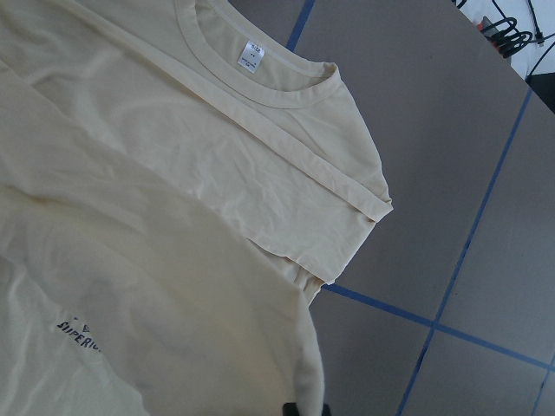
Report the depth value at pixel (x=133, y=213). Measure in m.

0.239 m.

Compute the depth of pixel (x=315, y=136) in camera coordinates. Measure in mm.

452 mm.

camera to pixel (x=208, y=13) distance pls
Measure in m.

0.376 m.

